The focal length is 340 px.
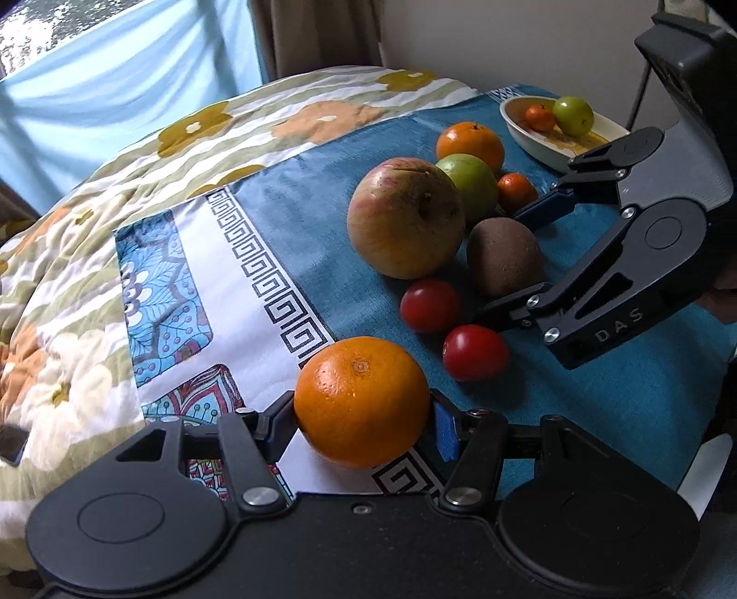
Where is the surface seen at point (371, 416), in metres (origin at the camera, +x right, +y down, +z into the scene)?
(0.003, 0.034, 0.118)

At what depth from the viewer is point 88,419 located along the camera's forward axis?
0.370 m

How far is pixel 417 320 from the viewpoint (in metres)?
0.184

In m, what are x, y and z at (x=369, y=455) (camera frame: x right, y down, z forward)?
(0.003, 0.050, 0.121)

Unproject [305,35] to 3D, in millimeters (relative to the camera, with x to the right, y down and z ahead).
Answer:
(-241, -1198, 1065)

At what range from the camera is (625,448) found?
0.463 ft

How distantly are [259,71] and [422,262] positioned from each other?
1561 millimetres

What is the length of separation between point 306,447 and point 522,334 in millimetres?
139

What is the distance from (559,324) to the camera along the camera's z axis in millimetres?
121

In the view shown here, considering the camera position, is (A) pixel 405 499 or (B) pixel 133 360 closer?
(A) pixel 405 499

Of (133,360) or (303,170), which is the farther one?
(303,170)

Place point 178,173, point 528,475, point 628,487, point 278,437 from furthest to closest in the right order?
1. point 178,173
2. point 528,475
3. point 278,437
4. point 628,487

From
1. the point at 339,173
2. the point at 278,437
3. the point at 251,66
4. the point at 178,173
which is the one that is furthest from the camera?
the point at 251,66

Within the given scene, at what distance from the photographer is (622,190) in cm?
12.6

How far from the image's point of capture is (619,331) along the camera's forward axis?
3.94 inches

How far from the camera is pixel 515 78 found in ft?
2.798

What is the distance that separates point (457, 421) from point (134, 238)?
32.1 centimetres

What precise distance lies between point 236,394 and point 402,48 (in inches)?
60.93

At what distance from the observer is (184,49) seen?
94.5 centimetres

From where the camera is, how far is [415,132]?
34.4cm

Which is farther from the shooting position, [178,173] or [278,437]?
[178,173]

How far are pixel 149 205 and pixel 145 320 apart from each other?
2.132 feet

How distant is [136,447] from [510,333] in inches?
7.61
